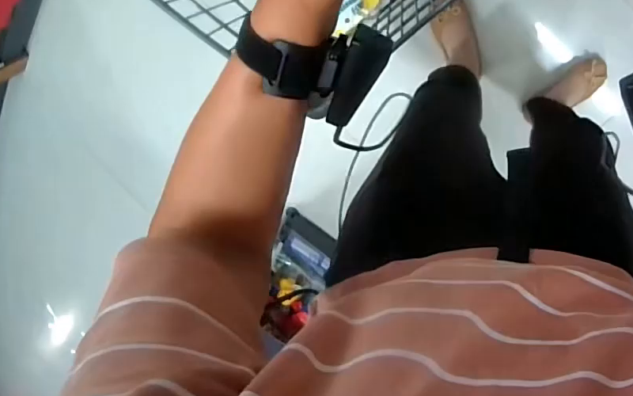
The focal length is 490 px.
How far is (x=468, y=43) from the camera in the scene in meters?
1.052

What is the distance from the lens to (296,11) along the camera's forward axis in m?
0.275

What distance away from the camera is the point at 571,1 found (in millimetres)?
1001

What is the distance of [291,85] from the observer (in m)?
0.310

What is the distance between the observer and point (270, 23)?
0.927ft

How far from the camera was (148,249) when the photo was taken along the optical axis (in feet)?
0.880

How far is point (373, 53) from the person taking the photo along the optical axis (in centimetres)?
31.4
